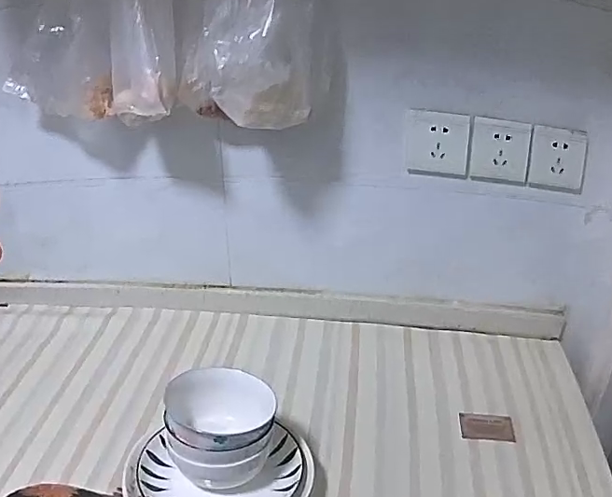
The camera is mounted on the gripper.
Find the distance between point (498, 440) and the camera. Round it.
I'd say 70 cm.
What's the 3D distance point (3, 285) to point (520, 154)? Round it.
Around 90 cm, point to point.
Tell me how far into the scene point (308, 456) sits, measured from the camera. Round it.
Looks like 60 cm.
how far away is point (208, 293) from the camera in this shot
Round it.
Depth: 93 cm.
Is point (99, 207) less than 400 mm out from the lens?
no
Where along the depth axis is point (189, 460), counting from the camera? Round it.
Depth: 53 cm.
